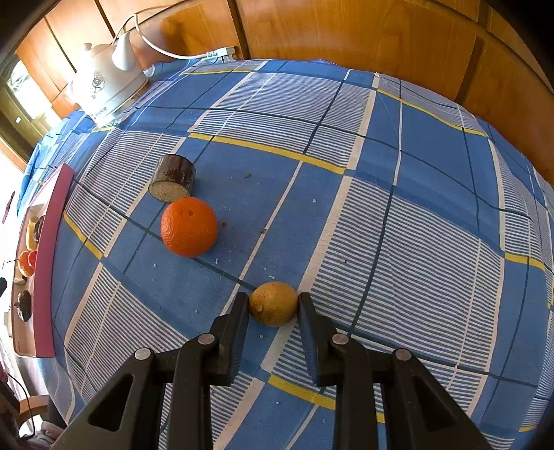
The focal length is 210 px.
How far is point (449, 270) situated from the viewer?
0.115 meters

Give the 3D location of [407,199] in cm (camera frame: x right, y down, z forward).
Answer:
(10.4, -3.2, 13.9)

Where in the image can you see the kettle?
(107, 86)

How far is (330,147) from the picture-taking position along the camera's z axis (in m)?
0.165

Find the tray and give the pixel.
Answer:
(51, 242)

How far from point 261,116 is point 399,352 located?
0.728 feet

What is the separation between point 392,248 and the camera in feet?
0.421

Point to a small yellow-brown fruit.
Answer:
(273, 309)

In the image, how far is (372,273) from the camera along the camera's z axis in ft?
0.408

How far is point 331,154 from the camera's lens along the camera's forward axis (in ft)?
0.533

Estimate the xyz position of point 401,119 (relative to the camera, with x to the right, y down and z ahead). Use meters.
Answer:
(0.138, -0.131, 0.170)

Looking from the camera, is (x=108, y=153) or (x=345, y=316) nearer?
(x=345, y=316)

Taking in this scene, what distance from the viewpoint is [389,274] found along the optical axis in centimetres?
12.2

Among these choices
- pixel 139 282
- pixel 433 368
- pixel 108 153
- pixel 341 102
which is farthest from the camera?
pixel 108 153

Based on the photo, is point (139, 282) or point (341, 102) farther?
point (341, 102)

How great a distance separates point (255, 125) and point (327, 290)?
16.4cm

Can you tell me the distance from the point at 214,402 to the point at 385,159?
22.4 cm

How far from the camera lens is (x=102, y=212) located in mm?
175

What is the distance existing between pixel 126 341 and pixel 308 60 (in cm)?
42.8

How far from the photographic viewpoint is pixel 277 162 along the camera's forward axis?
0.543 feet

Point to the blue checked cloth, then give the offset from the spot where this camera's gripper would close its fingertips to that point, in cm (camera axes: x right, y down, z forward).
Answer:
(398, 207), offset (9.2, -6.2, 0.9)

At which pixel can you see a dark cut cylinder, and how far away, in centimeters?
(171, 178), 13.9 centimeters
